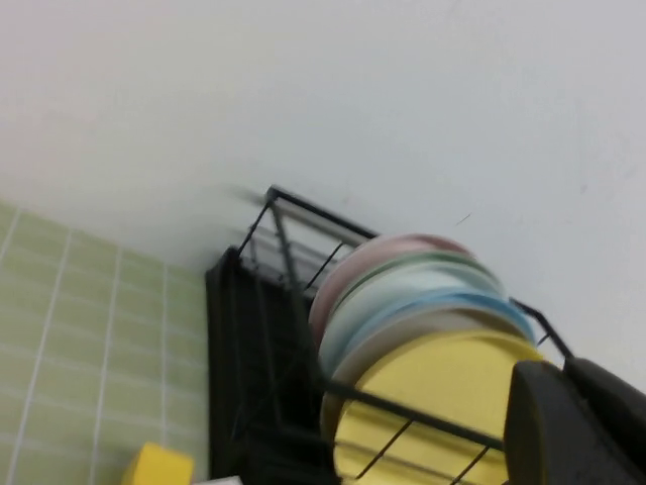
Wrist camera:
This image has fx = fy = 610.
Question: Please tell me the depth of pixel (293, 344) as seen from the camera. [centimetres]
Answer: That's 65.1 cm.

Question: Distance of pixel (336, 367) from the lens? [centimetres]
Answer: About 50.7 cm from the camera.

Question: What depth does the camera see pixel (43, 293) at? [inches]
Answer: Looks like 20.7 in.

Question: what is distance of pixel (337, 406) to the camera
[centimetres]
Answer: 48.6 cm or so.

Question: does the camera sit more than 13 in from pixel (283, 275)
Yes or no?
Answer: Yes

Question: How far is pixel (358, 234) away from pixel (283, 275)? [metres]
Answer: Around 0.105 m.

